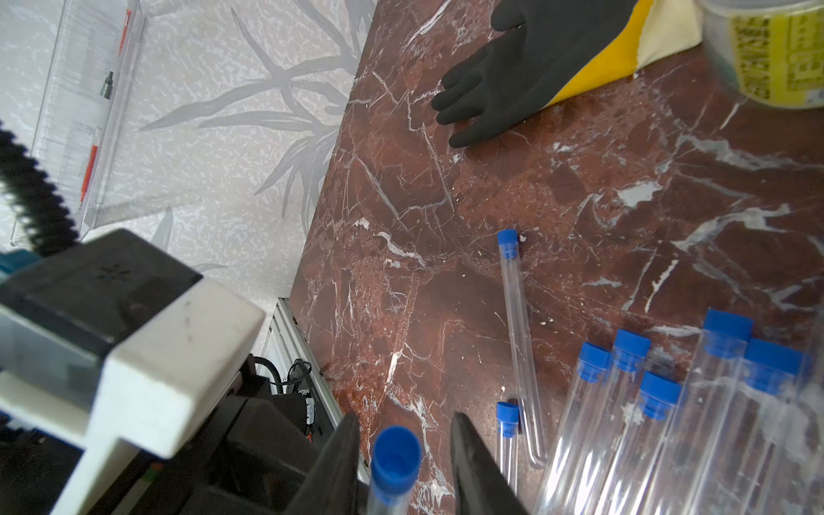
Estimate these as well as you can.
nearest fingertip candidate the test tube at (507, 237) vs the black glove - The test tube.
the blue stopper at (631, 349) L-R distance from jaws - Right 127 millimetres.
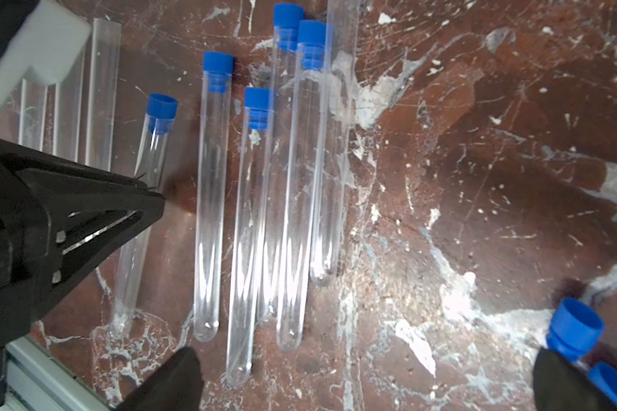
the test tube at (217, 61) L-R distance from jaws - Left 82 millimetres.
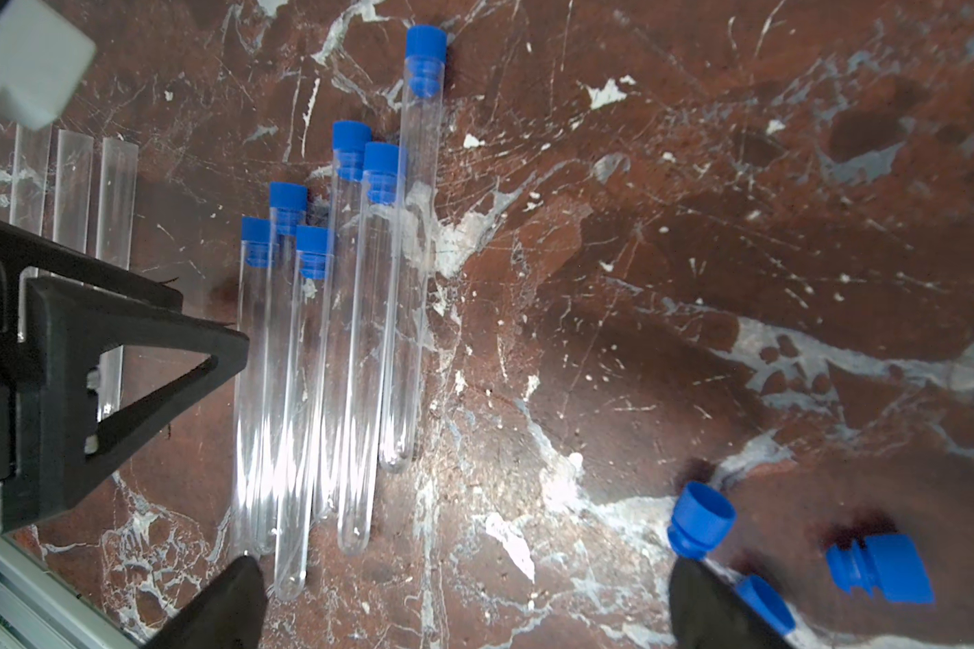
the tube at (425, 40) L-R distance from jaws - Left 15 millimetres.
